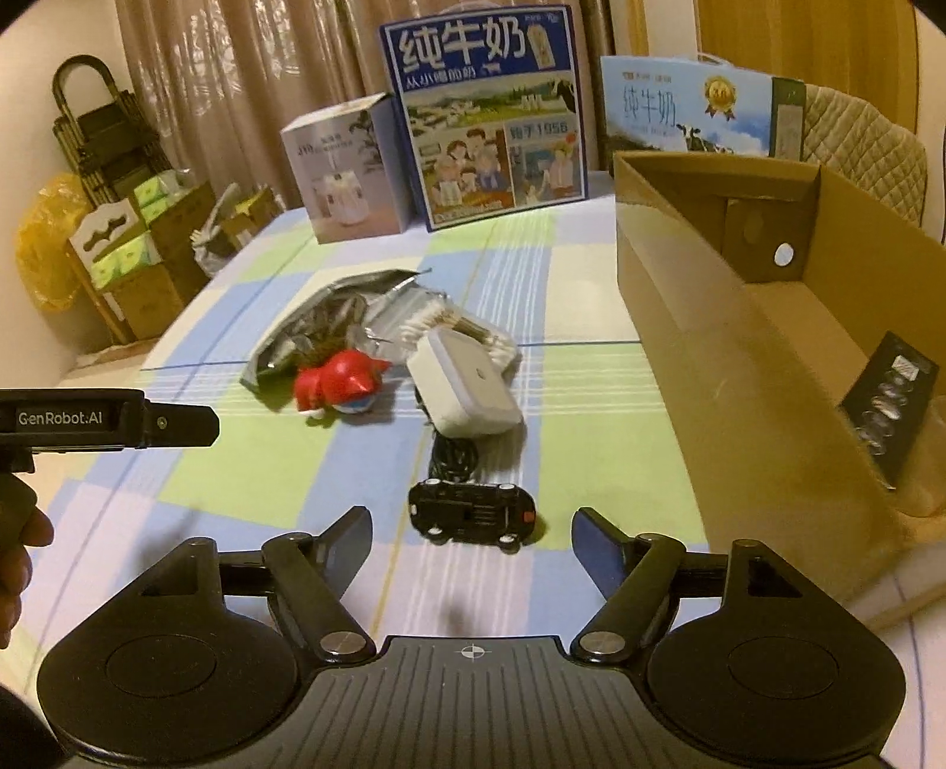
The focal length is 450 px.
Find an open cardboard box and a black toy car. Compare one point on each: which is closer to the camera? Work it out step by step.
Open cardboard box: at (763, 355), depth ≈ 12.8 cm
Black toy car: at (472, 513), depth ≈ 22.2 cm
Depths: 12.8 < 22.2
Closer: open cardboard box
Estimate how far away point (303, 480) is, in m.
0.285
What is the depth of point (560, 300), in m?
0.384
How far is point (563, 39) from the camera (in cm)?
38.4
